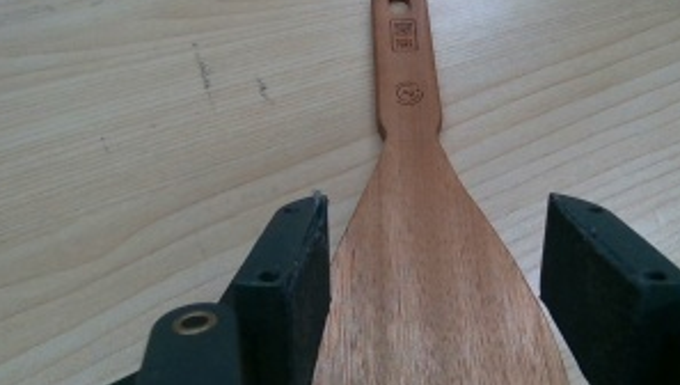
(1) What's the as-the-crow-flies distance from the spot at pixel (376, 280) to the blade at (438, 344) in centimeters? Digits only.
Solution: 2.7
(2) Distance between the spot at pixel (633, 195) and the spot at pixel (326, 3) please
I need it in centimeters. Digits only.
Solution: 15.8
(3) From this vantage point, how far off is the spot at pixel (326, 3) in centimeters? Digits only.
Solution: 23.7
